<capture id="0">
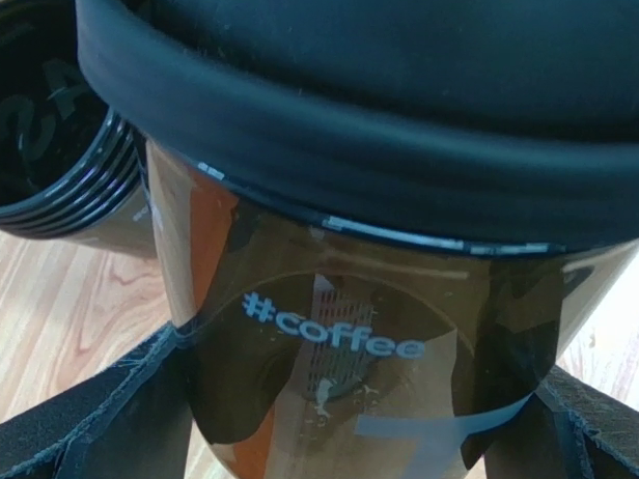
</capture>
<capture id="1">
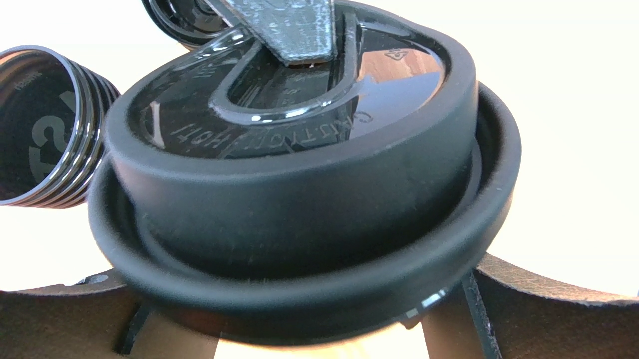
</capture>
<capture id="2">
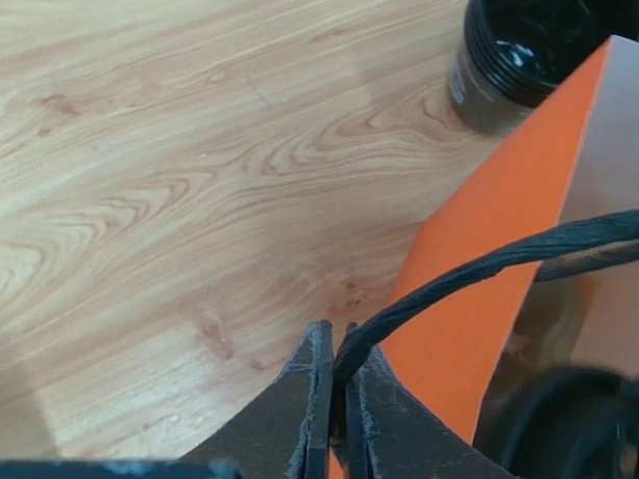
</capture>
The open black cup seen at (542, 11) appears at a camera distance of forty-one centimetres.
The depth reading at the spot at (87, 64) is forty-five centimetres.
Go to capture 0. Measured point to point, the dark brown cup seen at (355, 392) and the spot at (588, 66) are five centimetres apart.
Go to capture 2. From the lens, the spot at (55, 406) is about forty-one centimetres away.
